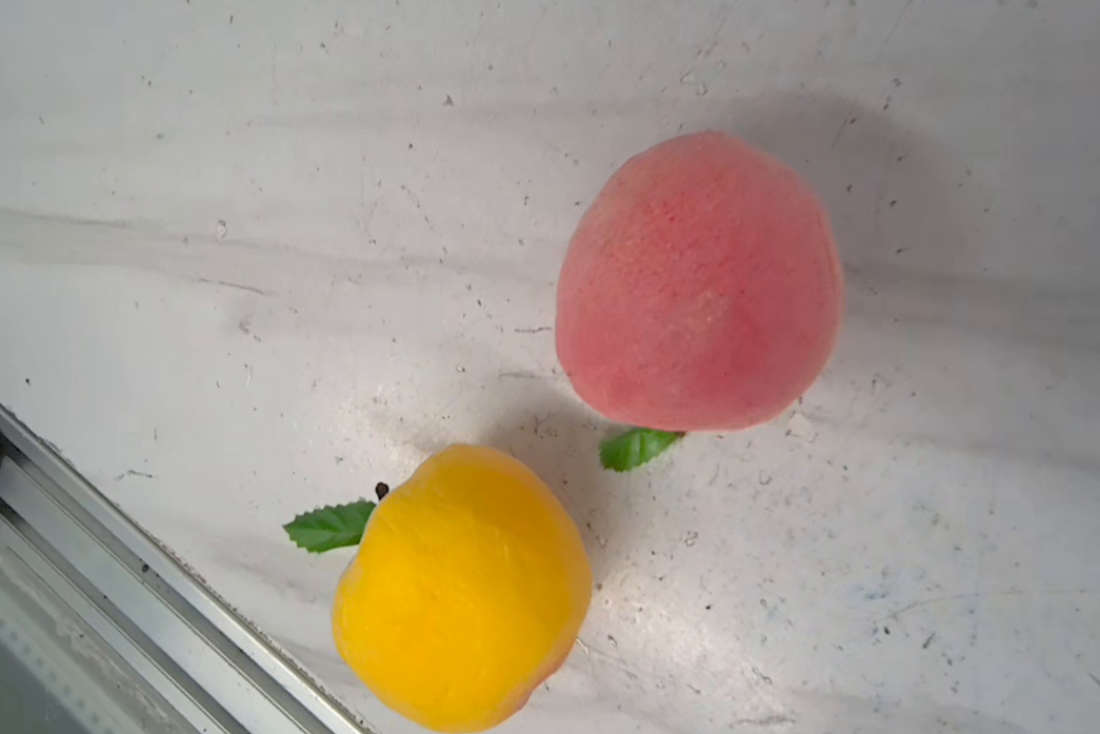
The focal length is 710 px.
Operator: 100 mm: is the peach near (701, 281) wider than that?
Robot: no
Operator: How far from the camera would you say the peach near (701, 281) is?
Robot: roughly 15.8 cm
